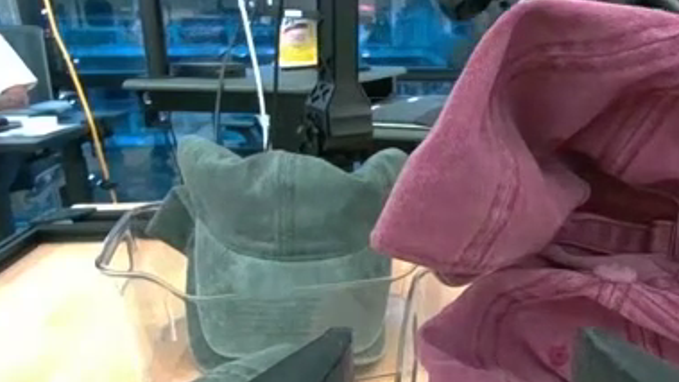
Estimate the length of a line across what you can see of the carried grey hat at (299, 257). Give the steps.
Real span: about 15.9 cm
Opposite edges: (188, 251), (391, 263)
Apparent span = sqrt((391 - 188)^2 + (263 - 251)^2) = 203 px
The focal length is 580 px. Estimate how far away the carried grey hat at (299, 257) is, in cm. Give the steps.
Distance = focal length * real span / apparent span = 580 * 15.9 / 203 = 45.4 cm
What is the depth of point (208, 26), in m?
2.776
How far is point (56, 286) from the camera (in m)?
0.614
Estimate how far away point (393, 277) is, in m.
0.433
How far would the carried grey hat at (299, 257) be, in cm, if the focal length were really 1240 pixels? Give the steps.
Distance = focal length * real span / apparent span = 1240 * 15.9 / 203 = 97.1 cm
